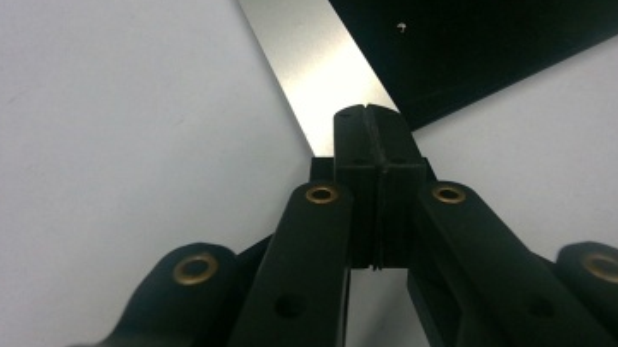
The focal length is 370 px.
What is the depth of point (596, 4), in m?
0.130
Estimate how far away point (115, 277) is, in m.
0.102
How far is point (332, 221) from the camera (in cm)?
6.8
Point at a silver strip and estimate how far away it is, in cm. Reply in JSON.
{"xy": [310, 60], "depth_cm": 12.5}
